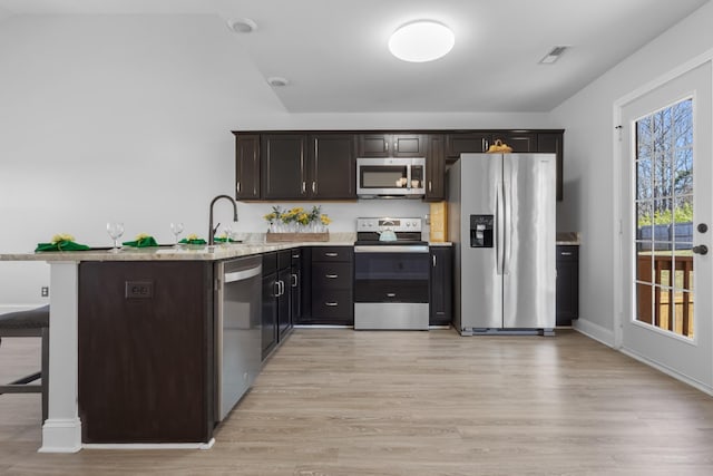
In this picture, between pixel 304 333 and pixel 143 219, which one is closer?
pixel 304 333

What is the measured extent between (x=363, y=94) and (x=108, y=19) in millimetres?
3248

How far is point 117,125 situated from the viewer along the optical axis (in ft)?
15.1

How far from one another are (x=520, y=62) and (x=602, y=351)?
2.50 meters

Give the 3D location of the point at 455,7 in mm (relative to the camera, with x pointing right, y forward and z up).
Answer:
(621, 2402, 1452)

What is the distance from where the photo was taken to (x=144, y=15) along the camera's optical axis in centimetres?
445

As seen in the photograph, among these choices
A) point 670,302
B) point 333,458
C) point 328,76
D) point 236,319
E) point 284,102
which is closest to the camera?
point 333,458

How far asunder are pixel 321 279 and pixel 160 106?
2871 mm

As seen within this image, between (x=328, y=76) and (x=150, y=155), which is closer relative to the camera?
(x=328, y=76)

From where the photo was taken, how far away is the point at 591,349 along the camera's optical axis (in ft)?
10.7

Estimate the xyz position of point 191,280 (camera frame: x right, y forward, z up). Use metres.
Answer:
(-0.72, 1.67, -0.19)

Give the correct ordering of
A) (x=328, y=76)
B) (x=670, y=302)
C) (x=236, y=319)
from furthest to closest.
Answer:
(x=328, y=76), (x=670, y=302), (x=236, y=319)

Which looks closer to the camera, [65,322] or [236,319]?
[65,322]

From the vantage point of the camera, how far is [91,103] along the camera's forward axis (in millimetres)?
4594

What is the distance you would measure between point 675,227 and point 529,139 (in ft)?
6.24

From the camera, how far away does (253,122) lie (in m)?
4.59

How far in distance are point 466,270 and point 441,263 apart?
0.36 m

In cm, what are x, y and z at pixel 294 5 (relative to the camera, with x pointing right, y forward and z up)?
(-38, 238, 145)

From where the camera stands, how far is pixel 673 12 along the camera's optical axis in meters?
2.49

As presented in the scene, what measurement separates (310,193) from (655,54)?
3.21 m

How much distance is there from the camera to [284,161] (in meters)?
4.27

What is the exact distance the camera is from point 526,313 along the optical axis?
370 cm

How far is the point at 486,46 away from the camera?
2.89 meters
